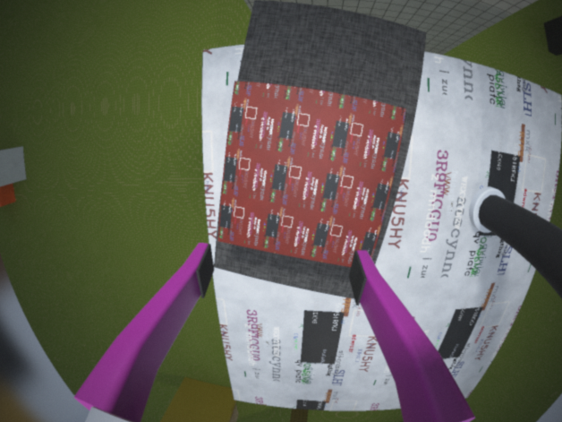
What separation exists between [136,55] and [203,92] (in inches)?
54.29

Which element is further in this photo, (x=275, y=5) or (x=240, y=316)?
(x=240, y=316)

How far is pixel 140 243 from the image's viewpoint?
1639mm

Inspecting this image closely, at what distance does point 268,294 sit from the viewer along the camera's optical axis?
0.530 metres

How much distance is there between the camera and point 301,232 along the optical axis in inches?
15.75

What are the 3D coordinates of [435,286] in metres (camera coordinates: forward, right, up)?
(0.472, 0.329, -0.160)

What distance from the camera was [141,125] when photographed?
4.587 feet

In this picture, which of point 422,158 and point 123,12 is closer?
point 422,158

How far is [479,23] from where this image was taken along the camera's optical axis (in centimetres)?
52.3

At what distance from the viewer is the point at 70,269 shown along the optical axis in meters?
1.894

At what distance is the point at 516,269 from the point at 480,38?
4.557 feet

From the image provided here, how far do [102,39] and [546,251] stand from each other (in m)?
2.292

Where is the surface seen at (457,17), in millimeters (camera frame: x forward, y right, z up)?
(537, 573, 625)

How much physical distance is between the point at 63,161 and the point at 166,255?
121.4cm

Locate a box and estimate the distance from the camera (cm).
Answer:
(307, 171), 37.3 cm

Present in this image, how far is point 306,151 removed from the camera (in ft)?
1.197

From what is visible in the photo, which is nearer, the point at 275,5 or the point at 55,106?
the point at 275,5

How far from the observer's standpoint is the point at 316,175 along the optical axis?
0.372 m
